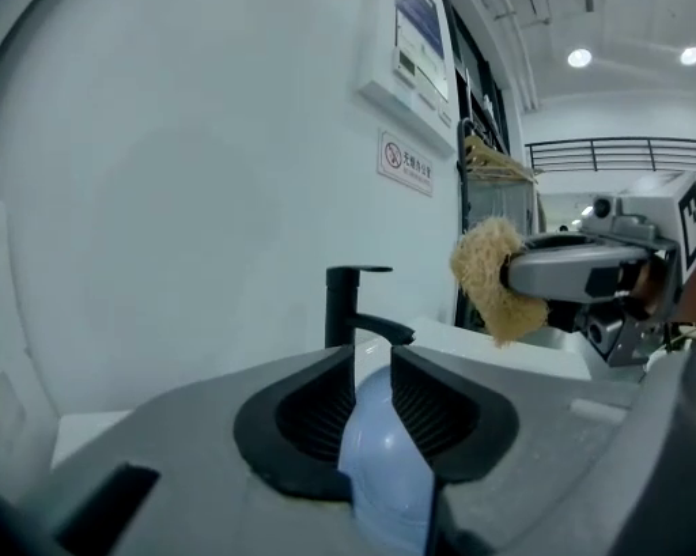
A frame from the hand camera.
**Question:** Check: the surface at x=284, y=205 nearer than 10 centimetres to camera? Yes or no?
**Answer:** no

**Question:** Find the distance between the surface at x=426, y=105 and the camera. Use centimetres.
**Answer:** 42

**Question:** which is deeper the surface at x=244, y=220 or the surface at x=288, y=280
**Answer:** surface at x=288, y=280

**Question:** Between the surface at x=280, y=218 and the surface at x=390, y=212, which is further from where the shot was taken?
**Answer:** surface at x=390, y=212

